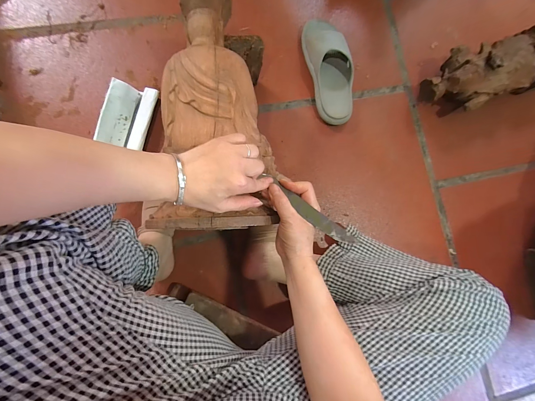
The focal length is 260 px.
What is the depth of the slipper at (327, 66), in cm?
59.9
